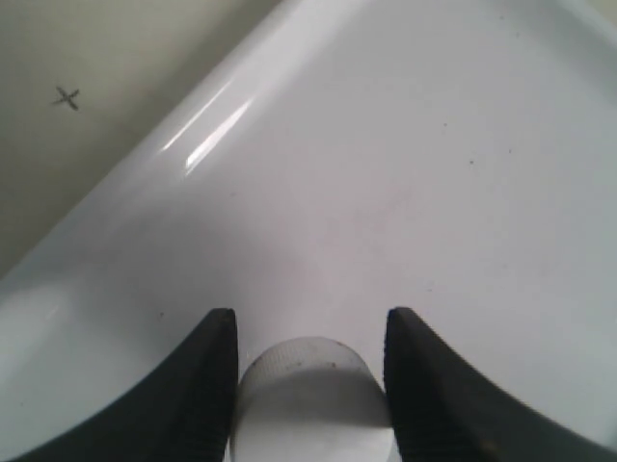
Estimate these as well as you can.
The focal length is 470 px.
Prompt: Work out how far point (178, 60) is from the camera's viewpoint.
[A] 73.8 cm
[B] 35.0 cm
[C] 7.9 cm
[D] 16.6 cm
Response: D

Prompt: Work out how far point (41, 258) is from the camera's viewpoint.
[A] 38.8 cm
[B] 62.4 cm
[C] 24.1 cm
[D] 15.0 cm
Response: D

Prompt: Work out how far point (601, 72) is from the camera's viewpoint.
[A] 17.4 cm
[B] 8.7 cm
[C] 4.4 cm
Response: A

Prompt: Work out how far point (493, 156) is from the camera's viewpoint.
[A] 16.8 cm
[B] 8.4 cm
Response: A

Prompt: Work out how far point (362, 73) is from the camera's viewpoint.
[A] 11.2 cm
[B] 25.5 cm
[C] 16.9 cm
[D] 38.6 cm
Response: C

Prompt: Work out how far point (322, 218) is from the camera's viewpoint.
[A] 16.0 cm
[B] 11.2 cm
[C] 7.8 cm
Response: A

